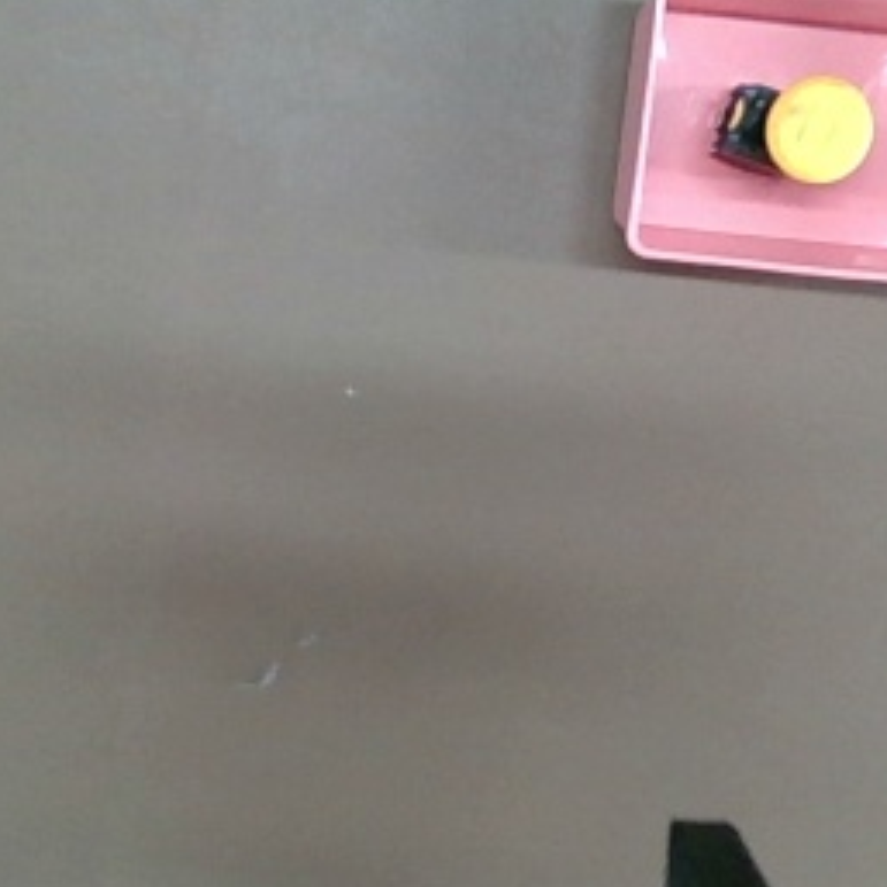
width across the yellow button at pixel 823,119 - 37 mm
